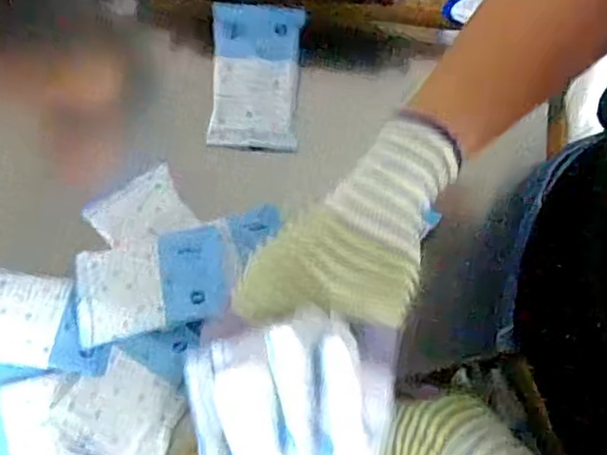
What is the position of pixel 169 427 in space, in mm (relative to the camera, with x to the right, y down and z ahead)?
(-114, 171, 555)

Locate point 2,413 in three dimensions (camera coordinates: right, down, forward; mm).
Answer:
(-263, 163, 573)

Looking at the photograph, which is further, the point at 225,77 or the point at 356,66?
the point at 356,66

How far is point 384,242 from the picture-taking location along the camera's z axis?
0.313 meters

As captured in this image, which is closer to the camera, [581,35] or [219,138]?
[581,35]

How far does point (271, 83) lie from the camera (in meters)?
0.636

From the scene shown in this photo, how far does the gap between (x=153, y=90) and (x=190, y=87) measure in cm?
5.9

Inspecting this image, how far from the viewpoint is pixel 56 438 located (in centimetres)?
57.9

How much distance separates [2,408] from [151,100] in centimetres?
57.1

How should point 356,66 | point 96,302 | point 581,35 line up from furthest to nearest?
point 356,66, point 96,302, point 581,35

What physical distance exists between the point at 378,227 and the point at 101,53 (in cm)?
77.0

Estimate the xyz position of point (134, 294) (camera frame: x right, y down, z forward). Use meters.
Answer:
(-0.149, 0.059, 0.576)

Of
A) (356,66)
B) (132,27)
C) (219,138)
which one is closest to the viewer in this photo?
(219,138)

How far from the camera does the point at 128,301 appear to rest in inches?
22.73

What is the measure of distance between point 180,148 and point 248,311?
2.685 feet

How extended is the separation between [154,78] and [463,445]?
77.1 cm

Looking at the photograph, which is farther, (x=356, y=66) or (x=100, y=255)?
(x=356, y=66)

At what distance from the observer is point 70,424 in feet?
1.852

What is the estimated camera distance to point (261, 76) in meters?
0.635

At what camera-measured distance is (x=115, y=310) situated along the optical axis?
0.580m

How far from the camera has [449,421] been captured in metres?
0.398

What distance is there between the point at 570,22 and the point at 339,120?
478 millimetres

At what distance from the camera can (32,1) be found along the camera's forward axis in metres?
0.869
